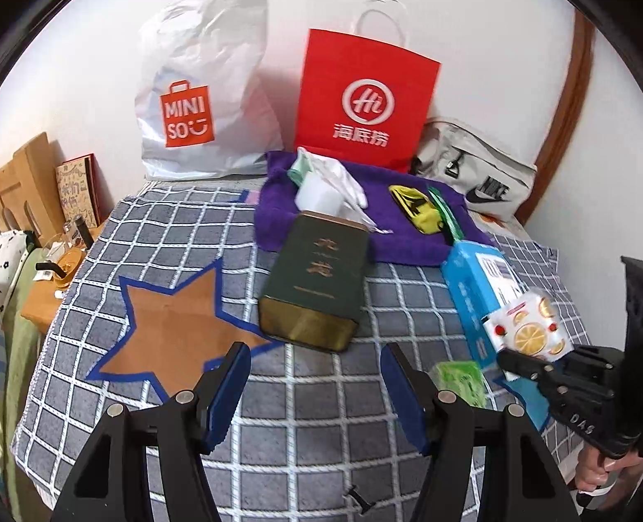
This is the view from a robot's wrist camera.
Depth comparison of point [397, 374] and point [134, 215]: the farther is point [134, 215].
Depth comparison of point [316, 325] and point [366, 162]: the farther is point [366, 162].
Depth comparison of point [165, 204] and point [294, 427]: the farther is point [165, 204].
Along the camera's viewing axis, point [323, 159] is 374 millimeters out.
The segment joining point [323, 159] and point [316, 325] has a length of 277 millimeters.
